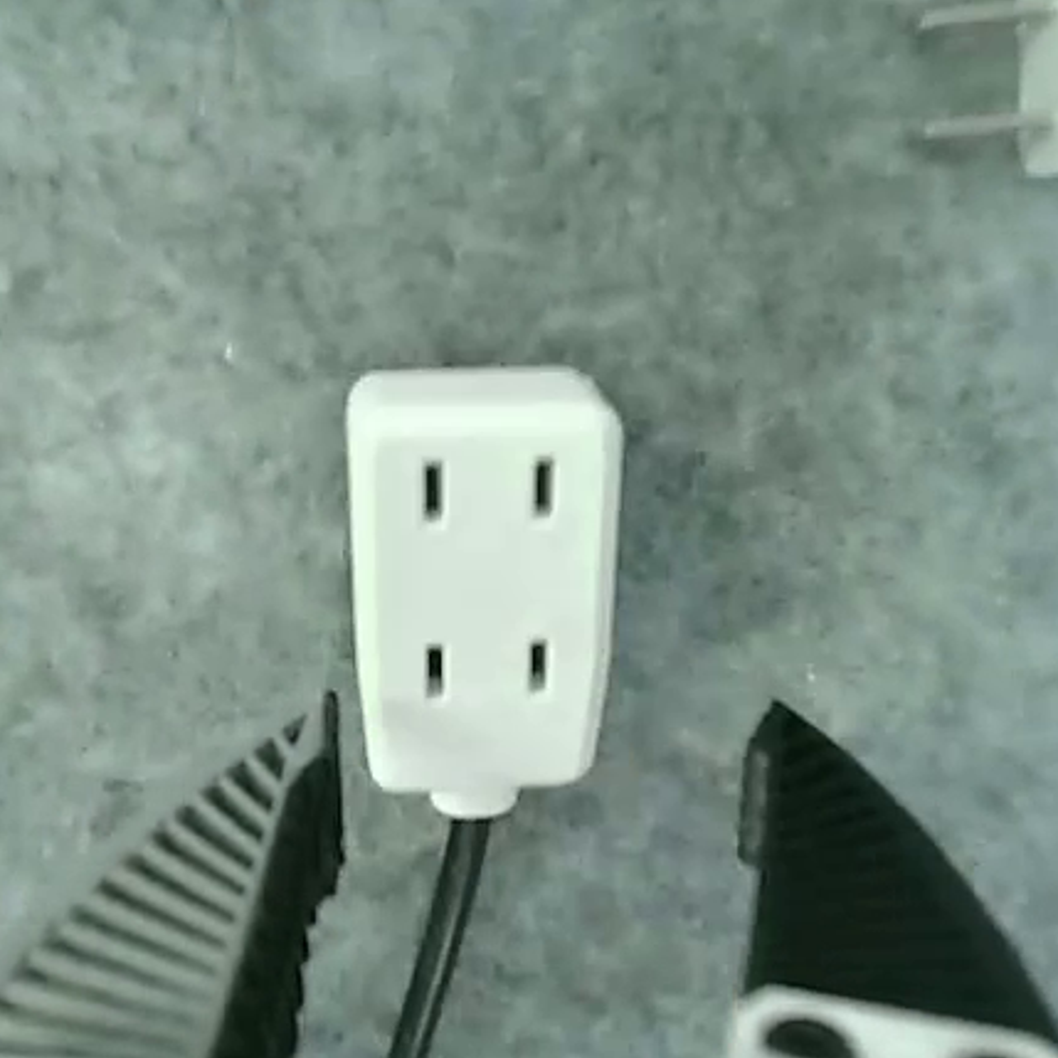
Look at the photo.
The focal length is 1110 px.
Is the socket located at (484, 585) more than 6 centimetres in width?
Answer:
Nope.
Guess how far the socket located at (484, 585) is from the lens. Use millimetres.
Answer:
124 millimetres.
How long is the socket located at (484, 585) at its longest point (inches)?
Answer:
2.1 inches.
